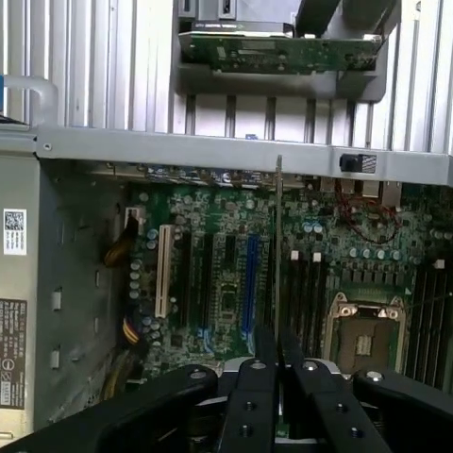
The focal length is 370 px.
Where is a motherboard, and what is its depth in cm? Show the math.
Pixel: (204, 280)
Edges: (129, 281), (415, 281)
Size in pixels = 415 − 129 = 286 px
Real size ≈ 27.6 cm
Distance = focal length × real size ÷ size in pixels = 370 × 27.6 ÷ 286 = 35.7 cm
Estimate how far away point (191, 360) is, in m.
0.363
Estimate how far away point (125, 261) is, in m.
0.354
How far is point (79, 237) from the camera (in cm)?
26.2
